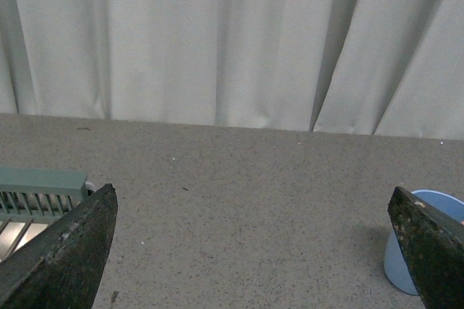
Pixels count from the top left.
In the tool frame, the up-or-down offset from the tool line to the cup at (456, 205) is 6.9 in down.
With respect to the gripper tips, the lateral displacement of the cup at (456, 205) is 9.7 in right.
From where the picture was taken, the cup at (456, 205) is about 13.9 in away.
